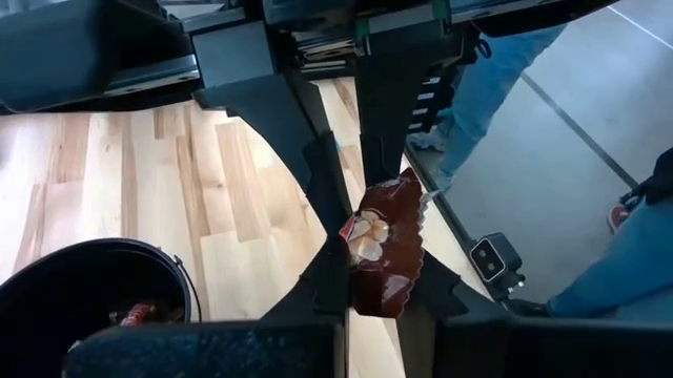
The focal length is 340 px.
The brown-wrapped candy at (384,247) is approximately 23 mm in width.
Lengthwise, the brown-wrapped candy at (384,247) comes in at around 36 mm.
